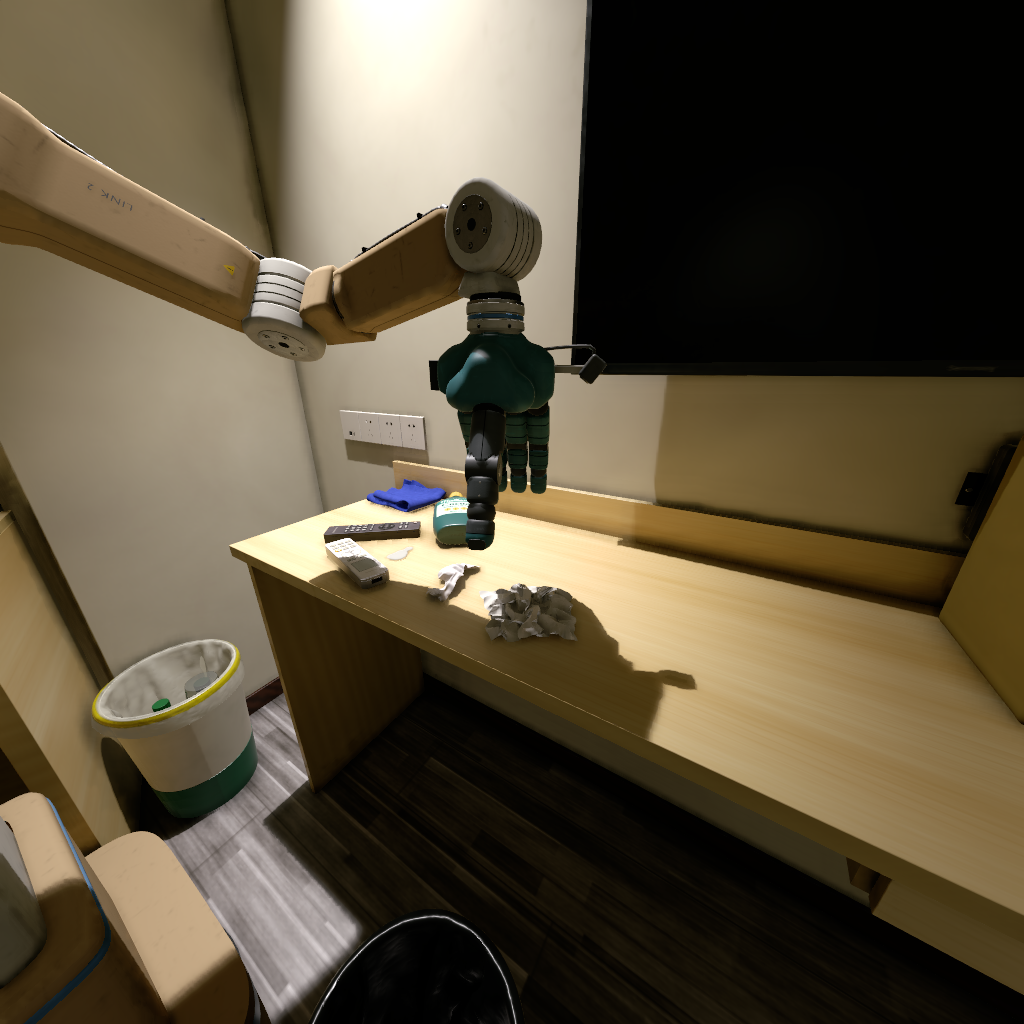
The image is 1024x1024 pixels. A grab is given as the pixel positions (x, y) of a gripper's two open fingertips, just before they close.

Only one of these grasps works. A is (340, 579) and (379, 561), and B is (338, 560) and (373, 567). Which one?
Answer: A

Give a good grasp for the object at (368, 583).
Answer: [[324, 566], [375, 554]]

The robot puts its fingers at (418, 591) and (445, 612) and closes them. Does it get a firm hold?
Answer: No

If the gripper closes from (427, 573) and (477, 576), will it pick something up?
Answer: Yes

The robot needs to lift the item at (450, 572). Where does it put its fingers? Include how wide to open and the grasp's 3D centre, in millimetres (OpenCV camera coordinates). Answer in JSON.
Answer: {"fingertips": [[428, 598], [465, 572]], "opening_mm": 90, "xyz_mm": [-101, 115, 609]}

